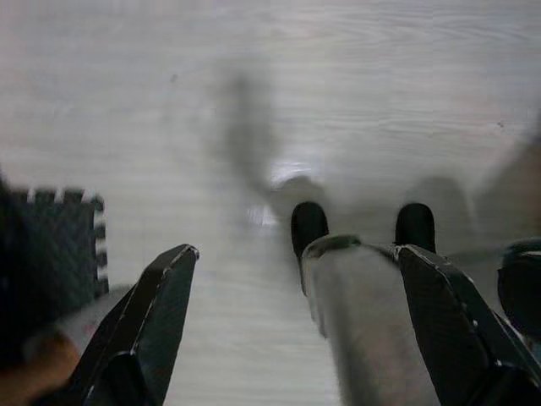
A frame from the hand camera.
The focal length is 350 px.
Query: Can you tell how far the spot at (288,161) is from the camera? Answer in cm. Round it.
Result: around 66 cm
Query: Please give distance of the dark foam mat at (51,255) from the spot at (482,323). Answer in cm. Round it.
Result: around 78 cm
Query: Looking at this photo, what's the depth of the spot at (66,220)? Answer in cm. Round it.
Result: around 67 cm
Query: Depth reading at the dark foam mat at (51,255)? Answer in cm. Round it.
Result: around 68 cm
